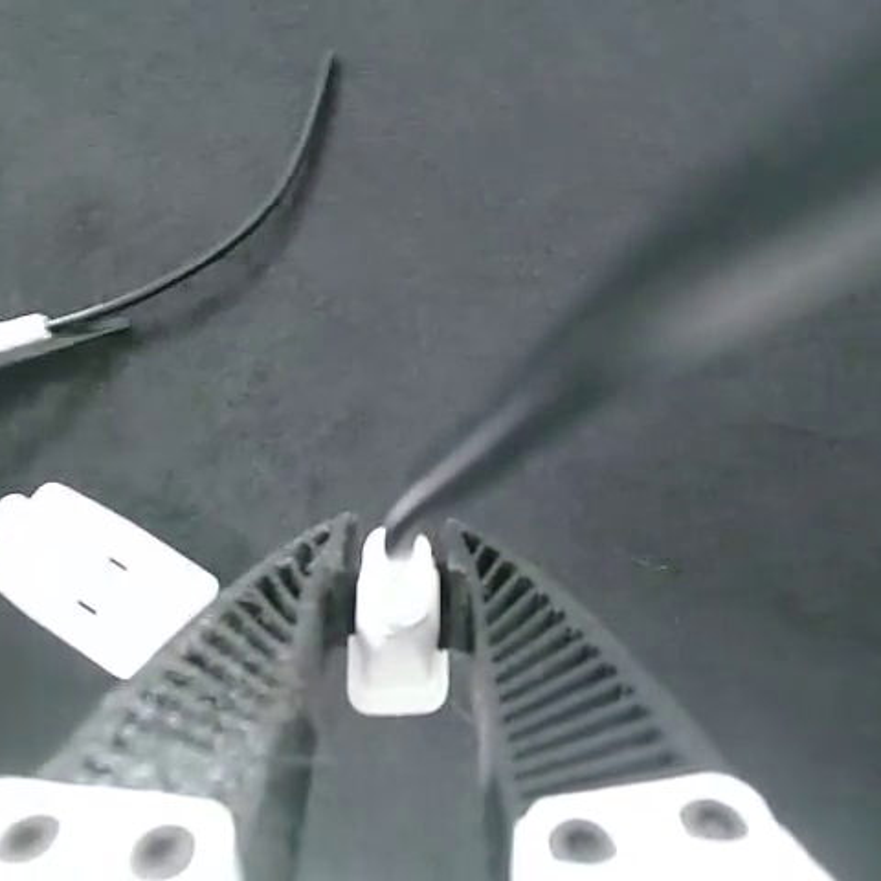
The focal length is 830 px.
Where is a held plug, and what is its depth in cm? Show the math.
Location: (397, 624)
Endpoints: (355, 621), (439, 621)
Size in pixels = 439 - 355 = 84 px
Physical size ≈ 1.2 cm
Depth = focal length × physical size / size in pixels = 830 × 1.2 / 84 = 11.9 cm
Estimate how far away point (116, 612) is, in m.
0.194
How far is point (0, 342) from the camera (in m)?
0.226
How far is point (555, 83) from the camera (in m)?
0.249
